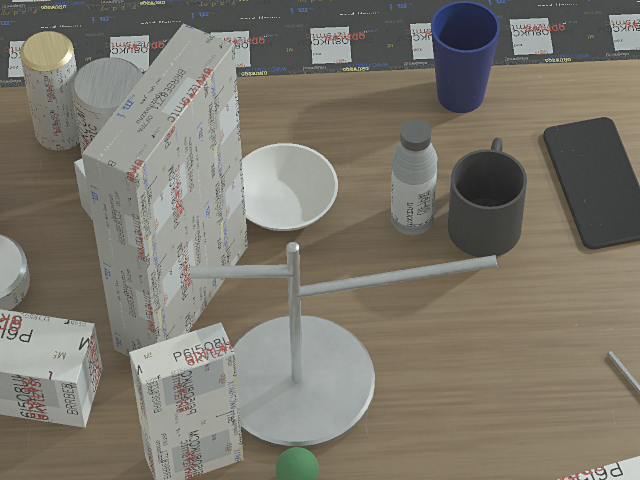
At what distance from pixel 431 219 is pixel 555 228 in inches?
4.95

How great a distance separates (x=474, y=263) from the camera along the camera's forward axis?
1.825m

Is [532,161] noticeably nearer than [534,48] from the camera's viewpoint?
Yes

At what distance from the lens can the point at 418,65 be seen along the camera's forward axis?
10.510ft

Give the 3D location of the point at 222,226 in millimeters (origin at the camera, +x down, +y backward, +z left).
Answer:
(-13, -1980, 94)

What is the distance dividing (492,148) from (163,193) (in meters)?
0.394

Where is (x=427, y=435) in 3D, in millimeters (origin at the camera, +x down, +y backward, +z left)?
(184, -1939, -101)

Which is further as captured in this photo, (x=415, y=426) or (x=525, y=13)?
(x=525, y=13)

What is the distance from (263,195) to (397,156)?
173 mm

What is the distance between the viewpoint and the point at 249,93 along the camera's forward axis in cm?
218.9

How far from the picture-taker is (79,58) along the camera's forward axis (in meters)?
3.220

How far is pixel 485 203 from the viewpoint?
209.4 cm

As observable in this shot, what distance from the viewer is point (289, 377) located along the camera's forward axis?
1.962 m

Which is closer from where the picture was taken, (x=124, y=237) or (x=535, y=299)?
(x=124, y=237)

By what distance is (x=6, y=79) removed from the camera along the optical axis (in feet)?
10.485

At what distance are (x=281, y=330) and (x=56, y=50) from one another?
0.360 metres

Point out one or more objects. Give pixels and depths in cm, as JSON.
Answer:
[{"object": "mug", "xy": [487, 202], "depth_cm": 209.5}, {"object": "can", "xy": [50, 88], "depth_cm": 206.0}]

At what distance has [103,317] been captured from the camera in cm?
202.2
